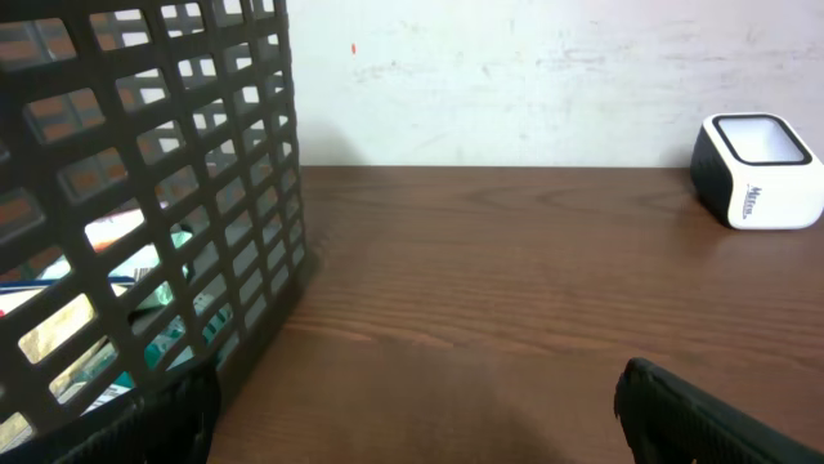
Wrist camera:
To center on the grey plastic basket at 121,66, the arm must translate left.
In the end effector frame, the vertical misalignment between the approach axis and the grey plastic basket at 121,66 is 5.9 centimetres up.
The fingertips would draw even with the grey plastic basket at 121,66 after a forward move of 10.3 centimetres.
